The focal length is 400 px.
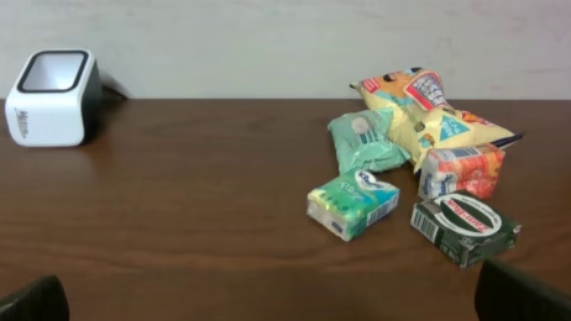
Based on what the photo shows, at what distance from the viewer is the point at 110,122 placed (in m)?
0.532

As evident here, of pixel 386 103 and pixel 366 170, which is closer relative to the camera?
pixel 366 170

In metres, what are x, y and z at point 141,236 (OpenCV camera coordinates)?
(-0.127, 0.067, 0.347)

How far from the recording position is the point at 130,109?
0.569m

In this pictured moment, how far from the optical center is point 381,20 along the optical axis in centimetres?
56.9

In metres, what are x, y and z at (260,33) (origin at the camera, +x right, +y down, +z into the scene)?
(-0.036, -0.179, 0.565)

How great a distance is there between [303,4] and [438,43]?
8.11 inches

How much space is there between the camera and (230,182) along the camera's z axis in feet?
1.391

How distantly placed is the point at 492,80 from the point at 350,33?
0.781 ft

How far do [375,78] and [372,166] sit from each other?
0.174 m

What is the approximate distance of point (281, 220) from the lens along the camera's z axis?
37.6 centimetres

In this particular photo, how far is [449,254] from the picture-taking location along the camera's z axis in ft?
1.116

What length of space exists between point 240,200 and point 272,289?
0.376 feet

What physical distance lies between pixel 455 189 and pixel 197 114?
34.9cm

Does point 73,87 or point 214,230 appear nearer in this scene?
point 214,230

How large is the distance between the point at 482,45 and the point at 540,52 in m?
0.092

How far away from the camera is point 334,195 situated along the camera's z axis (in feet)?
1.182

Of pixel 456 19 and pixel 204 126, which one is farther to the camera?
pixel 456 19

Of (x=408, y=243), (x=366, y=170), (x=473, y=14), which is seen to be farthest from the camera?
(x=473, y=14)

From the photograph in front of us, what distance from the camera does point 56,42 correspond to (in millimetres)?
553

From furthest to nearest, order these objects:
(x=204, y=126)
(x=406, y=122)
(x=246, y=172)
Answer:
(x=204, y=126), (x=406, y=122), (x=246, y=172)

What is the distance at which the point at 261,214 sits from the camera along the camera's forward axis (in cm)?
38.2

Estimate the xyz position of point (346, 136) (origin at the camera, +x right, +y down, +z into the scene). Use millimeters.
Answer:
(69, -28, 464)
